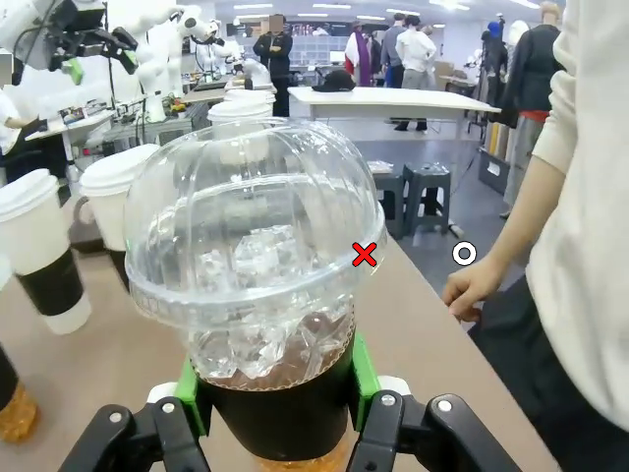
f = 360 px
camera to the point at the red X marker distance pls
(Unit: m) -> Depth: 0.09 metres.
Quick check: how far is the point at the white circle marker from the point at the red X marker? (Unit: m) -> That's roughly 2.17 metres.
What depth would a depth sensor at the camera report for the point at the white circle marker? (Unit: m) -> 2.06 metres or so.
